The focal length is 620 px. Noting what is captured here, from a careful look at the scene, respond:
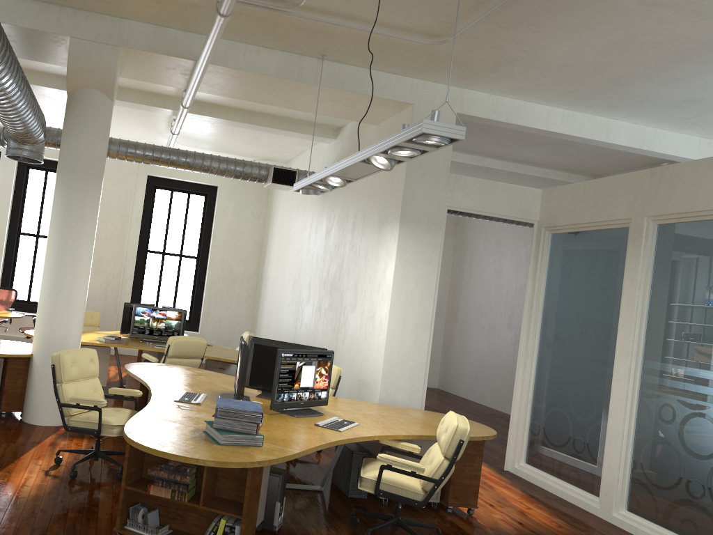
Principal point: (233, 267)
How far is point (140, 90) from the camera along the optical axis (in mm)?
9092

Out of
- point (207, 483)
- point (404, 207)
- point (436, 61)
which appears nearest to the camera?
point (207, 483)

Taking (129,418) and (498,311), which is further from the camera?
(498,311)

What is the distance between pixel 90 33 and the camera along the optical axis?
652 cm

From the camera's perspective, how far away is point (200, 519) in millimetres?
4086

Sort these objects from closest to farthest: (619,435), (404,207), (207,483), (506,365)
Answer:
(207,483)
(619,435)
(404,207)
(506,365)

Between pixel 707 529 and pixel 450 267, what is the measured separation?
10.1 meters

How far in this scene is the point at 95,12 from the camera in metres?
6.52

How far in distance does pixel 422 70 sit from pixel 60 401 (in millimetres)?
5186

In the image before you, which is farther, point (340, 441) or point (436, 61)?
point (436, 61)

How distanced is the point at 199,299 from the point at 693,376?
9.76 metres

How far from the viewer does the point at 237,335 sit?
544 inches

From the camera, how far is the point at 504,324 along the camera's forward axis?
12.5 metres

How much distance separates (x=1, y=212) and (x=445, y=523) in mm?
10693

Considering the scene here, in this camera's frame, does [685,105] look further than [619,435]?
Yes

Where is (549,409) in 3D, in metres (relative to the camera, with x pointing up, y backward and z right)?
(-1.60, -6.99, 3.57)

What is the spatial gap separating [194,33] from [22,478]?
4768mm

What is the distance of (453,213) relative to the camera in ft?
34.2

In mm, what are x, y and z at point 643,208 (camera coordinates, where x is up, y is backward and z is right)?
(571, -5989, 3975)

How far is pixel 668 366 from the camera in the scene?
5579 mm

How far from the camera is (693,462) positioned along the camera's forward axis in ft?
17.1

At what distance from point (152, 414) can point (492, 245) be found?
10799 millimetres

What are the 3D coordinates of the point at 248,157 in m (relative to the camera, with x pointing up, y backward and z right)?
(2.26, -12.73, 0.33)
